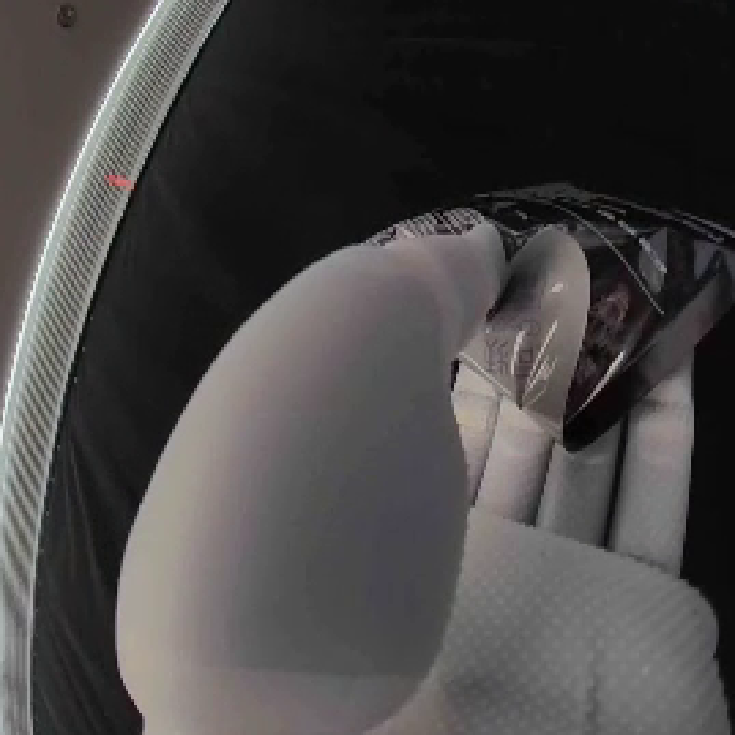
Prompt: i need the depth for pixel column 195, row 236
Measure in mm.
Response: 913 mm

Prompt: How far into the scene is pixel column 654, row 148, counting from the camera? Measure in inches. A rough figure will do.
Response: 19 in

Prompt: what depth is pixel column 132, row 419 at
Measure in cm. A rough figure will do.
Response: 92 cm

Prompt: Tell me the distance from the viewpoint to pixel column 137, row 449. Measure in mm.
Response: 890 mm

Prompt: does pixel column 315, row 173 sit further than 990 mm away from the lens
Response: no

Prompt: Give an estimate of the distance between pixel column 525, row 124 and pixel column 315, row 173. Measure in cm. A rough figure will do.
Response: 45 cm

